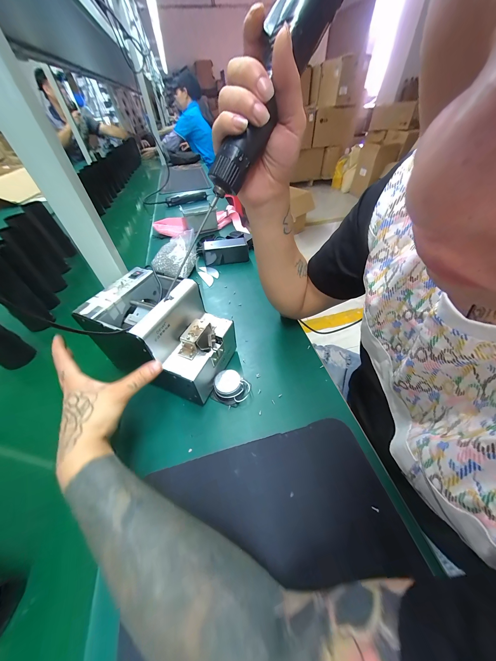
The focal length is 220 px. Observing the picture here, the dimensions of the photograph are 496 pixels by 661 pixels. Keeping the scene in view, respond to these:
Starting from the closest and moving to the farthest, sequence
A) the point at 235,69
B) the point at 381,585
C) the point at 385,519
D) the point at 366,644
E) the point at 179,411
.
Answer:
the point at 366,644 → the point at 381,585 → the point at 235,69 → the point at 385,519 → the point at 179,411

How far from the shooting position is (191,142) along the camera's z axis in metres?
2.092

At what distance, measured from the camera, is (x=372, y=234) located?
10.18 inches

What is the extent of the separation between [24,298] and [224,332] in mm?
482

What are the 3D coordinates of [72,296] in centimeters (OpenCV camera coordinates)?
(-50.2, -9.8, 61.8)

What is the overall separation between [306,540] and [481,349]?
247 mm

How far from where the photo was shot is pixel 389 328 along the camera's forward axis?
0.275m

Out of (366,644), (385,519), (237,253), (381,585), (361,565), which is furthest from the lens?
(237,253)

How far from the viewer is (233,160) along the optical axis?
0.659ft

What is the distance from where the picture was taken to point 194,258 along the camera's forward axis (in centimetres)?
60.5

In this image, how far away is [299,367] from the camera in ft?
1.271

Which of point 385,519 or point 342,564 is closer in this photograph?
point 342,564

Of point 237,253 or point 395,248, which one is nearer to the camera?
point 395,248

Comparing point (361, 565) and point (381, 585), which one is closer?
point (381, 585)

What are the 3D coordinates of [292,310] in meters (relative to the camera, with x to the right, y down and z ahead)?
(0.085, -0.039, 0.409)

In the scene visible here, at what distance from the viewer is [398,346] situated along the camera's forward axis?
0.267 metres

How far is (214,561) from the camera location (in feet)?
0.532

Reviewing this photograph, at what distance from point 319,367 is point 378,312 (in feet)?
0.493

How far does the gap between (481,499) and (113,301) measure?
407 mm

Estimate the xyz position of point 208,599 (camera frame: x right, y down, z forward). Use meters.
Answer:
(-0.026, 0.177, 0.142)

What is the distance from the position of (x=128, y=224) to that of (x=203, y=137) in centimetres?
142.8

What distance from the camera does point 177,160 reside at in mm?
1671

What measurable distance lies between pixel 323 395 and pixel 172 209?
1.078m
